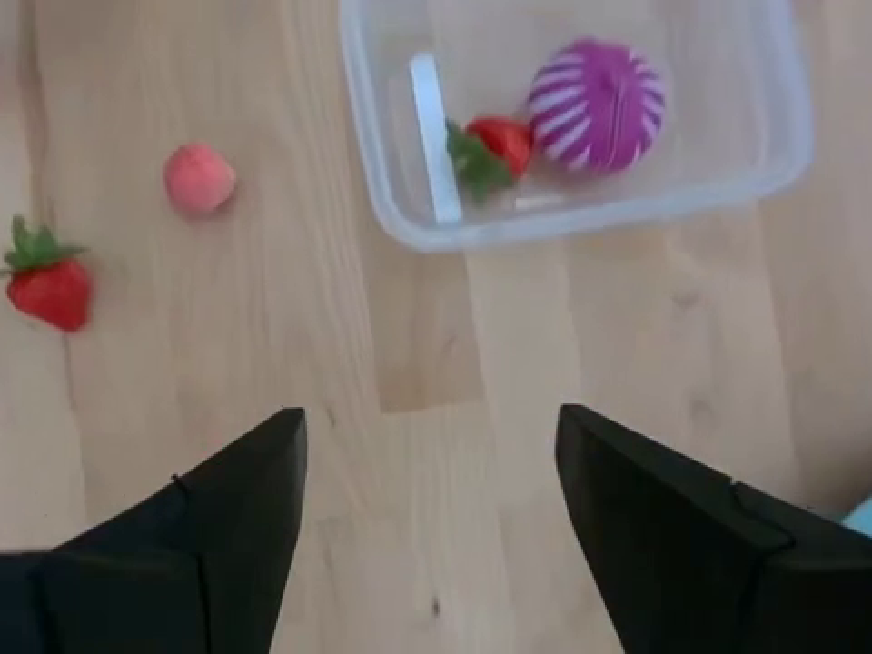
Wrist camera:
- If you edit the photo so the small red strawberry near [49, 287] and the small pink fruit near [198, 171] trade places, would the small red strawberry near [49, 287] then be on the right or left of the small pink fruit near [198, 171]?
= right
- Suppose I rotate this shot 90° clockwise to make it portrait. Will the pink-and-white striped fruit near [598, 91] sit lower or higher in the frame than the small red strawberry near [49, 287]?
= lower
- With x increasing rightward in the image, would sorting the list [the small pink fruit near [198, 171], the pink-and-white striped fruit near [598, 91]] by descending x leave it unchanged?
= no
